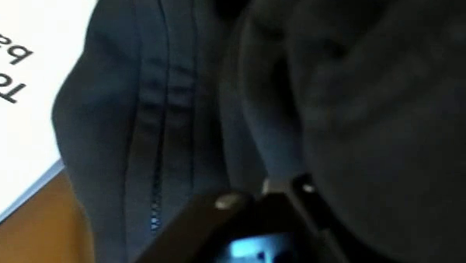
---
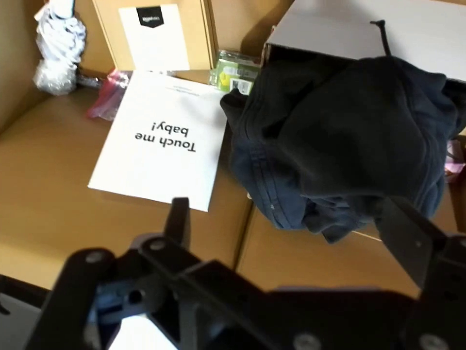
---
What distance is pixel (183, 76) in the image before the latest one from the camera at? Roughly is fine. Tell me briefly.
That's 24 cm.
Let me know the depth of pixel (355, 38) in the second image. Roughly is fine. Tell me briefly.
Pixel (355, 38) in the second image sits about 49 cm away.
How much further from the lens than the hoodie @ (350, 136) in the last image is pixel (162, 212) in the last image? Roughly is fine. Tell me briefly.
About 30 cm.
